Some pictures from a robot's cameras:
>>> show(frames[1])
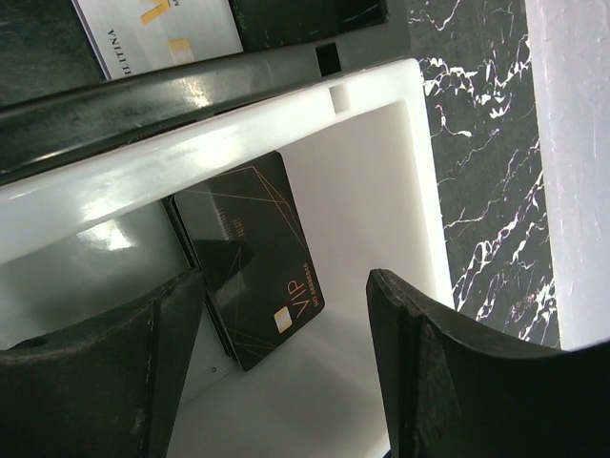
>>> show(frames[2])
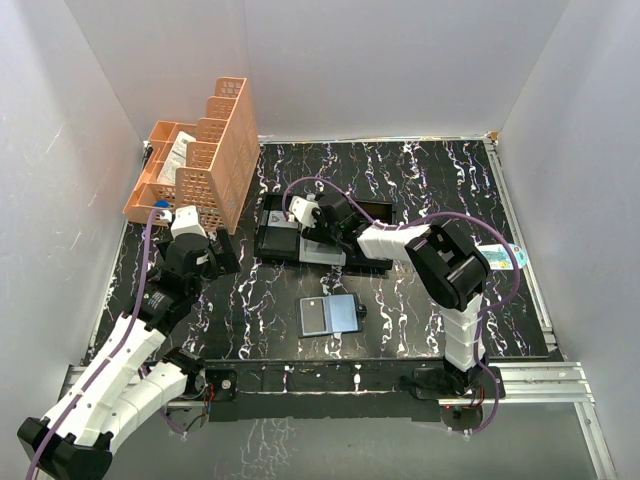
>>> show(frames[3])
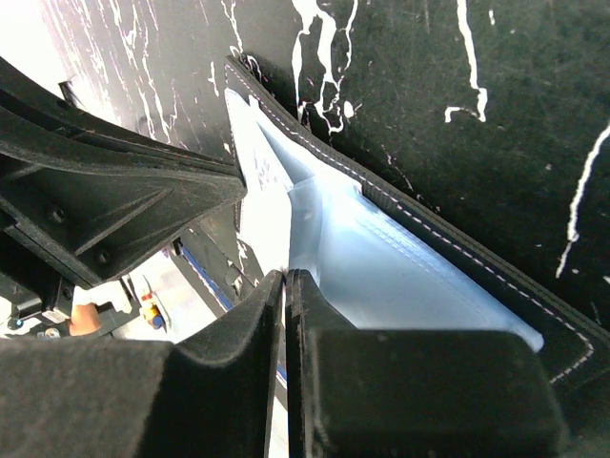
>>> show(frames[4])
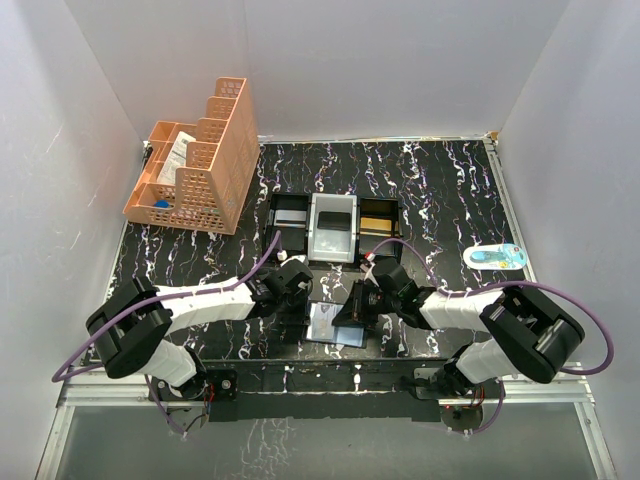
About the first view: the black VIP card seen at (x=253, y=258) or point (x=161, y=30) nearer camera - point (x=161, y=30)
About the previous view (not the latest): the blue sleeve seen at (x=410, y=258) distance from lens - 10.4 centimetres
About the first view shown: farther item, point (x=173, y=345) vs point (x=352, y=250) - point (x=352, y=250)
